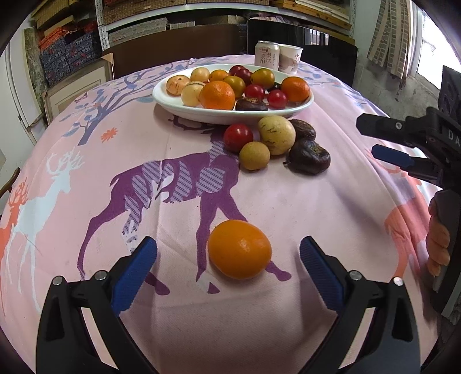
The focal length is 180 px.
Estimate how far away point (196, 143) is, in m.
0.195
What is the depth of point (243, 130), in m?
0.168
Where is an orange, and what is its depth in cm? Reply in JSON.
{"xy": [239, 248], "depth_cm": 9.5}
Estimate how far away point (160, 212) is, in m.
0.143
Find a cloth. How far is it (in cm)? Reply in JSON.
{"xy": [119, 170], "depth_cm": 17.3}
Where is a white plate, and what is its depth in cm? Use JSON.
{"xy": [226, 116], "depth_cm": 17.2}
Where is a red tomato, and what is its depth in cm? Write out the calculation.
Position in the image: (237, 134)
Endpoints: (225, 146), (248, 127)
Size in the image = sqrt((248 - 225)**2 + (146 - 127)**2) = 30 px
True size ~ 3.0 cm
Depth = focal length * true size / size in the image = 180 * 3.0 / 30 = 18.0 cm
